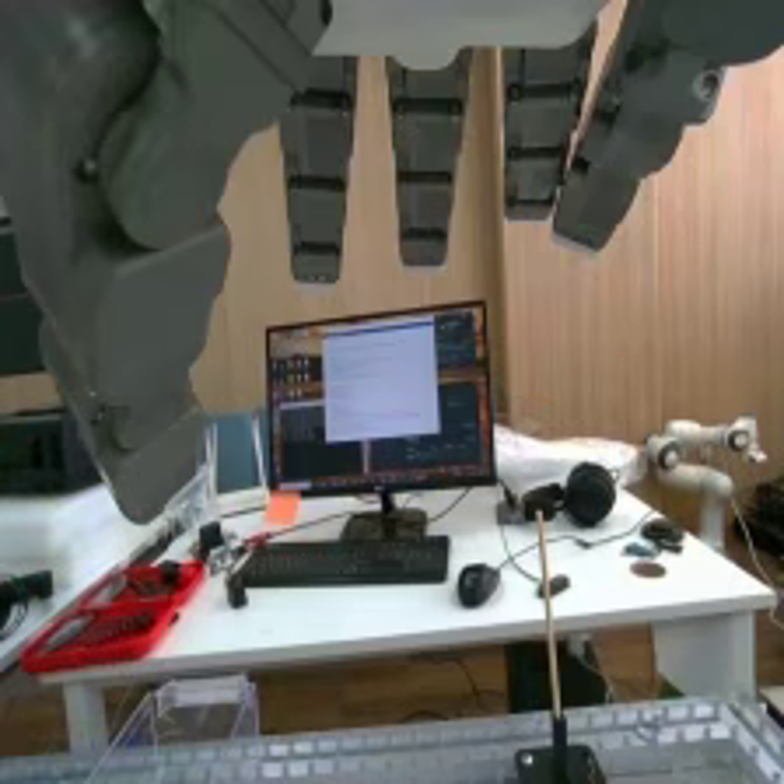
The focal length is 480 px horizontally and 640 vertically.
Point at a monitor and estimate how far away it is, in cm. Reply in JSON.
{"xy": [386, 404], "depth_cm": 111.9}
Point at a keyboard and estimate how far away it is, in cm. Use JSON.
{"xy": [397, 561], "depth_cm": 95.1}
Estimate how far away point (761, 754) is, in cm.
40.8
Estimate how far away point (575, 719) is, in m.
0.458
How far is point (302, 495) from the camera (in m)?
1.141
